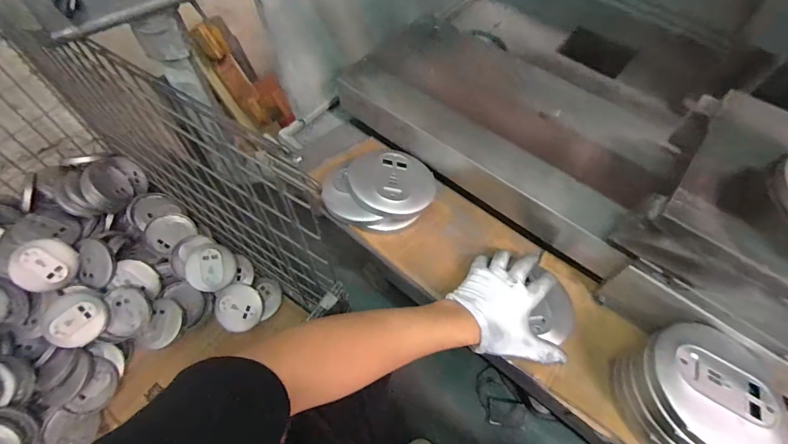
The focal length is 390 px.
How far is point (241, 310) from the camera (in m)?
1.094
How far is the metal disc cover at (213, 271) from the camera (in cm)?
111.4
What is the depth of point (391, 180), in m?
0.577
